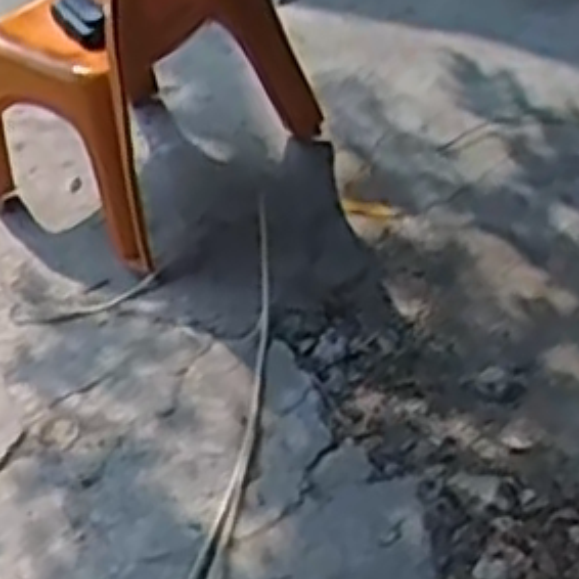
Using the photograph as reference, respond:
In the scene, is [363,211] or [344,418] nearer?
[344,418]

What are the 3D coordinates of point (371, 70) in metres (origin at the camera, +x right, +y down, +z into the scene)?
(0.135, -0.364, 2.065)

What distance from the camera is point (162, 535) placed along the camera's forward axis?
114.6 cm

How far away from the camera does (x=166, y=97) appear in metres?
1.897

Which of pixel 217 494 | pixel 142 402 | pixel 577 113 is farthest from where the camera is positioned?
pixel 577 113

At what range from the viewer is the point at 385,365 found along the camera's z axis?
4.532 ft

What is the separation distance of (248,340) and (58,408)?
0.736ft

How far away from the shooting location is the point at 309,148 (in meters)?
1.762

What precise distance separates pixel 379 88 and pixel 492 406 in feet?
2.623

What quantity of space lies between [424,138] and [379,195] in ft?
0.712

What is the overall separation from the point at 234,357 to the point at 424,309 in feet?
0.849

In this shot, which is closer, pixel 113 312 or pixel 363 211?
pixel 113 312

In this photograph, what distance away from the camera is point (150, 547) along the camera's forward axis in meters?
1.131

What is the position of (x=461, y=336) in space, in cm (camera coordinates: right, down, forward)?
(20.1, 5.6, 143.2)

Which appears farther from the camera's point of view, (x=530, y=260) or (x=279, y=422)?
(x=530, y=260)

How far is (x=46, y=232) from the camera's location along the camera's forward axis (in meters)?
1.627

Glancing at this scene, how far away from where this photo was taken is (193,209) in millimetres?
1650

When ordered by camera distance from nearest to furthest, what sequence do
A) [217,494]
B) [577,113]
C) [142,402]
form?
[217,494] < [142,402] < [577,113]

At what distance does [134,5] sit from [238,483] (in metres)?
0.581

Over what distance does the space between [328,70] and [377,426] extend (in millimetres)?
936

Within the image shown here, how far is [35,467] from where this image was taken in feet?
4.069

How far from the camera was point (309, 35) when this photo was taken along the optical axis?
2.136 m

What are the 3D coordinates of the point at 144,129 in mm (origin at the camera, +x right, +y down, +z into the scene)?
(-218, -239, 1833)
